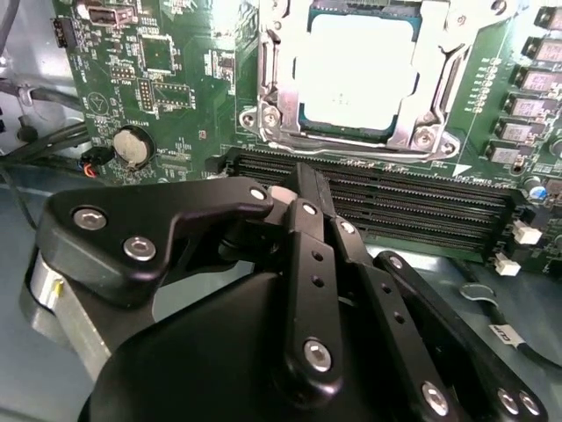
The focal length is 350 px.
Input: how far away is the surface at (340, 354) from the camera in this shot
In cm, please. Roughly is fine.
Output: 7 cm
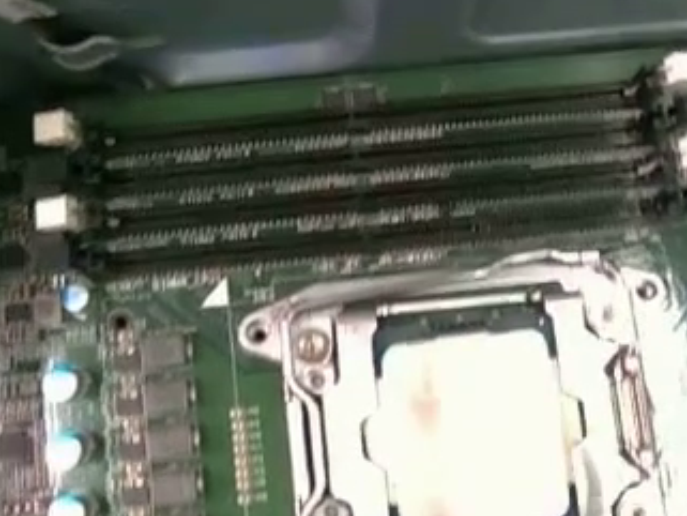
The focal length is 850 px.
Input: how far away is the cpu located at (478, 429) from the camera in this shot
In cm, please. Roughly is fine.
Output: 19 cm
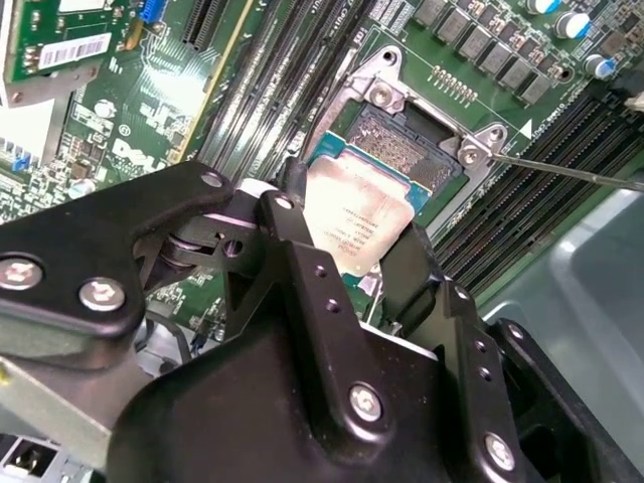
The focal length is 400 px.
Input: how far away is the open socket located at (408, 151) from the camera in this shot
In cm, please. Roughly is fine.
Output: 17 cm
